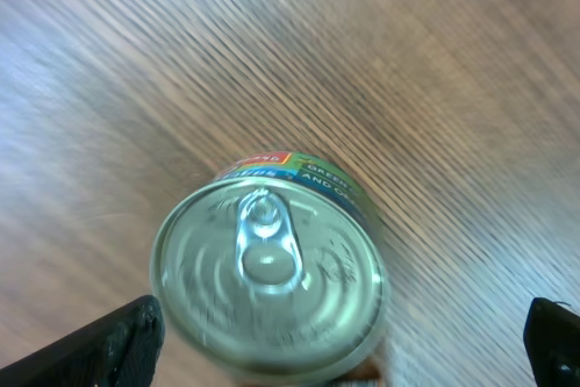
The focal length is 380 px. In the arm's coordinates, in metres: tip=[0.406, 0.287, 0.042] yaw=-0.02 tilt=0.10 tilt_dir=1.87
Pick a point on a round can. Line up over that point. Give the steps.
Round can: at (271, 286)
Spot straight below the gripper: (346, 265)
Offset right in the image ≈ -0.024 m
Offset up in the image ≈ -0.010 m
Image right, in the arm's axes = (cos(yaw), sin(yaw)) = (cos(-0.02), sin(-0.02)) = (1.000, -0.020)
Image up, in the arm's axes = (-sin(yaw), cos(yaw)) = (0.020, 1.000)
Move = offset right * image right + offset up * image up = -0.024 * (1.000, -0.020) + (-0.010) * (0.020, 1.000) = (-0.024, -0.010) m
Goal = tip + move = (0.406, 0.287) + (-0.024, -0.010) = (0.382, 0.277) m
Distance to move = sqrt((-0.024)^2 + (-0.010)^2) = 0.026 m
Lined up to begin with (within 0.02 m)? 0.026 >= 0.02, so no
